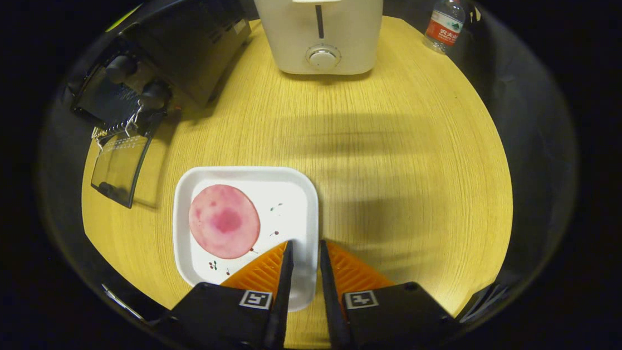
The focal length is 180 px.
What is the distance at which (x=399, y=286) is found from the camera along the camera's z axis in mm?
66

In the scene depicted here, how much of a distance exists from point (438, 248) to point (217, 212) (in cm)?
21.5

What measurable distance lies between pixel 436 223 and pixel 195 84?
1.050ft

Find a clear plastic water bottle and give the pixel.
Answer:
(444, 23)

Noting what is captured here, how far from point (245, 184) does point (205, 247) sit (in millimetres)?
90

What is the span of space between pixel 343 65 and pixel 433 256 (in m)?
0.253

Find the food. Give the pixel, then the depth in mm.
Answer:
(224, 221), 152 mm

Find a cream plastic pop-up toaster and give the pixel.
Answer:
(318,22)

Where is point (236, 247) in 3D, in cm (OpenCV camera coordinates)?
(-6.9, 7.8, 14.4)

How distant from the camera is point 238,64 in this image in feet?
0.829

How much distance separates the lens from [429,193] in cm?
14.1

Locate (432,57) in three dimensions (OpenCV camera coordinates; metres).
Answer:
(0.258, -0.279, 0.221)

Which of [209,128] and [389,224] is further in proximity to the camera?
[209,128]

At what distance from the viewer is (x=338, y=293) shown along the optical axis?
7.4cm

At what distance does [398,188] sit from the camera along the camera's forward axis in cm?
14.7

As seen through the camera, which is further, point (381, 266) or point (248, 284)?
point (381, 266)

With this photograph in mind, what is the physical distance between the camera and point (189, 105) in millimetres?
180

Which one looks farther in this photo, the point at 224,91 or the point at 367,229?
the point at 224,91

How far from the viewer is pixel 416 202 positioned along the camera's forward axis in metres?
0.140

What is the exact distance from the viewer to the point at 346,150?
0.167 m
